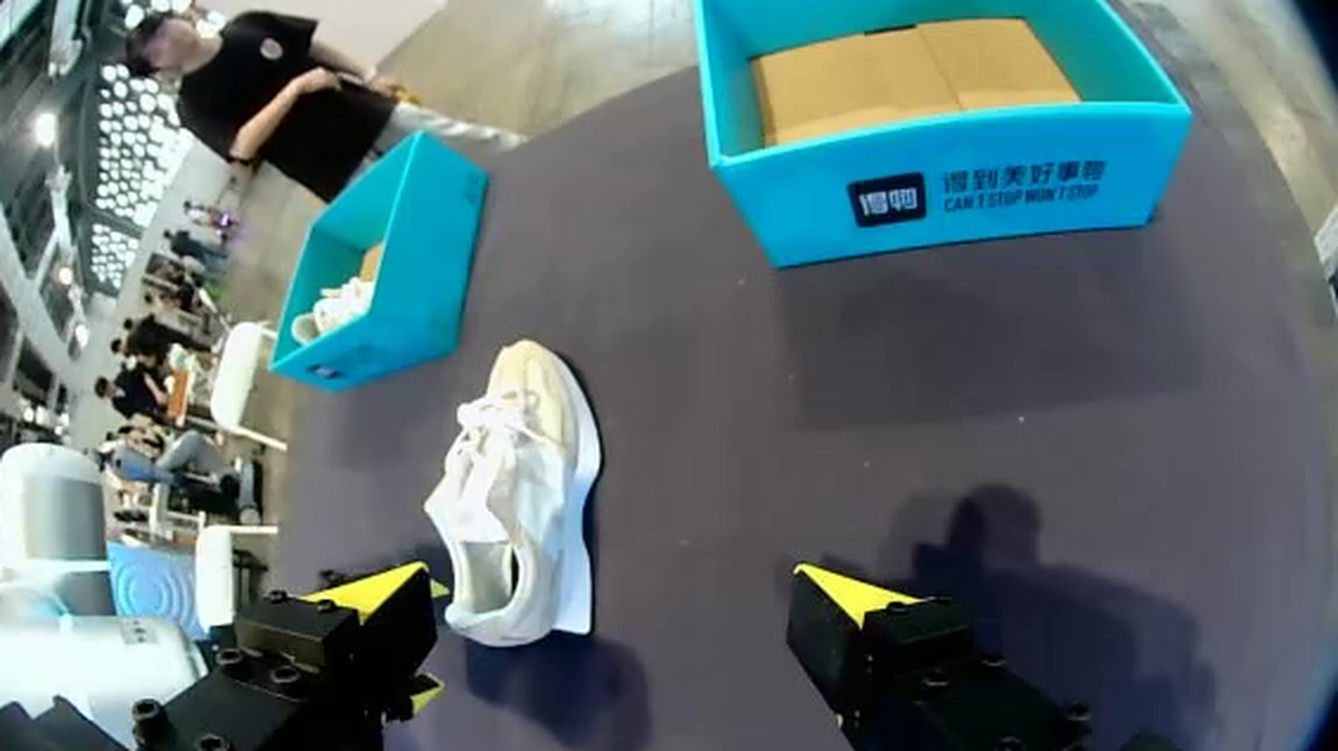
[request] Planning a pinch grasp: is the shoe at pixel (x=503, y=508) narrower than the 27 cm finger gap? Answer yes or no.
[reply] Yes
